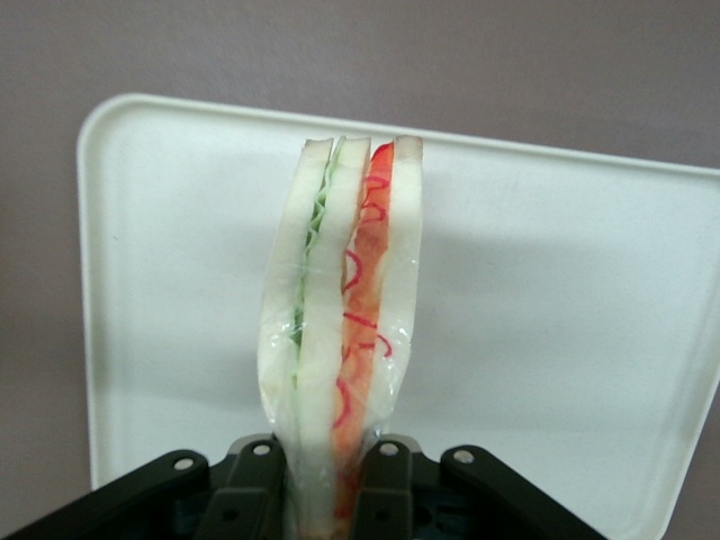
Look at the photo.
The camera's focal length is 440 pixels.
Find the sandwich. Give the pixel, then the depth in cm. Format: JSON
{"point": [343, 338], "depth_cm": 13.2}
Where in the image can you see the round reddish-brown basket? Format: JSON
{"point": null}
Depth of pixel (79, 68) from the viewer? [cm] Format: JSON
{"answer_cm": 22.4}
